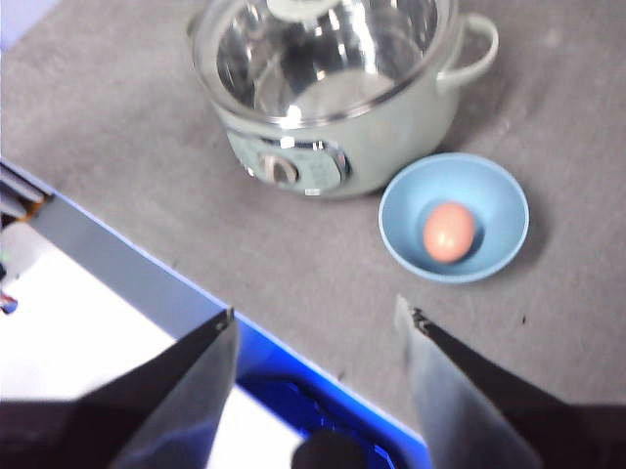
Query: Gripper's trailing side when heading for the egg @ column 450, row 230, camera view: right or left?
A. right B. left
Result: B
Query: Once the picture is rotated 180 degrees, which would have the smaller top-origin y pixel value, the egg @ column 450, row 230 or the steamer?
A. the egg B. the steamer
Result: A
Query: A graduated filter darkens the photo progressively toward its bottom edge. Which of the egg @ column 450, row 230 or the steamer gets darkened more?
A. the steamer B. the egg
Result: B
